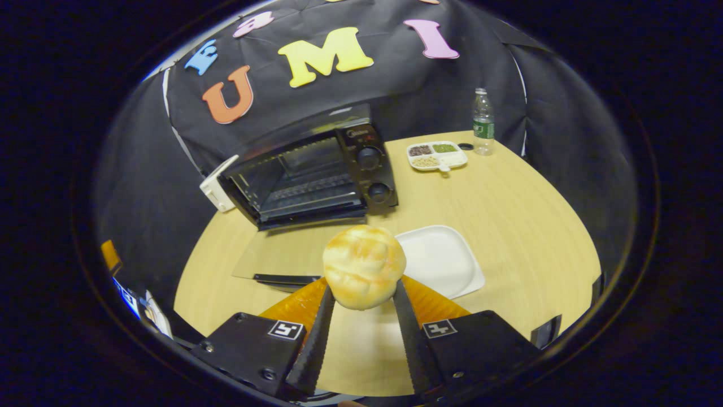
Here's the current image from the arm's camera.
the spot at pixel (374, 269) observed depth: 118 mm
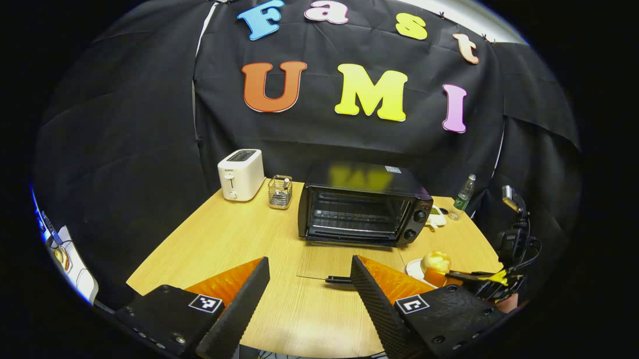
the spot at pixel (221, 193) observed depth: 634 mm
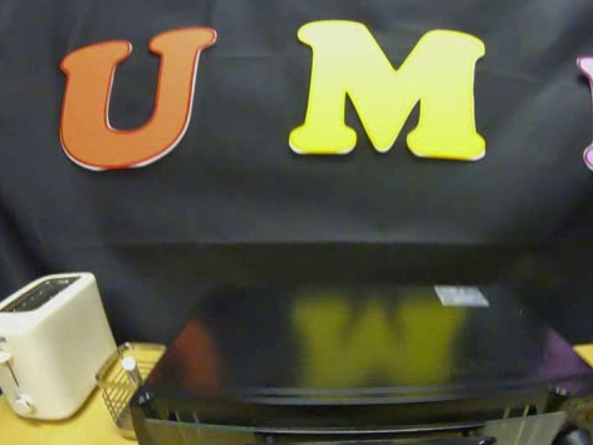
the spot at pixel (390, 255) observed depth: 612 mm
